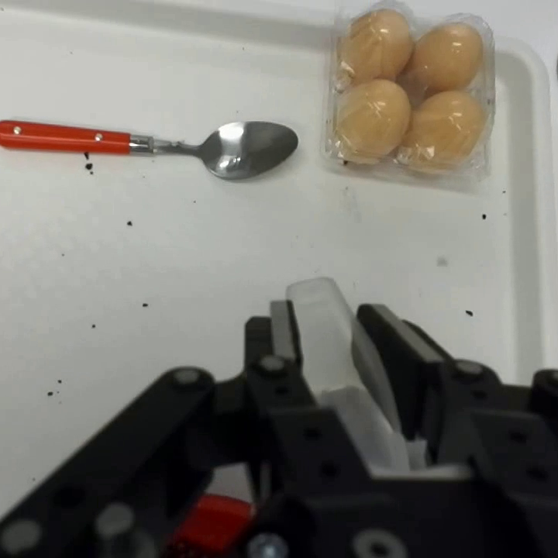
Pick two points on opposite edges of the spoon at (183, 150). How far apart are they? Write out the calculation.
Physical size ≈ 16.1 cm
Endpoints: (42, 150), (294, 150)
Size in the image = 294 − 42 = 252 px
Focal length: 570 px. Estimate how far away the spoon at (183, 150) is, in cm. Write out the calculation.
Depth = focal length × physical size ÷ size in the image = 570 × 16.1 ÷ 252 = 36.4 cm
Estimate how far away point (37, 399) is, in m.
0.341
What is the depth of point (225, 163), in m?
0.372
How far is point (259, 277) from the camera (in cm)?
37.3
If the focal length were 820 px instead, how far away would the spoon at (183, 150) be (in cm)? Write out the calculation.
Depth = focal length × physical size ÷ size in the image = 820 × 16.1 ÷ 252 = 52.4 cm
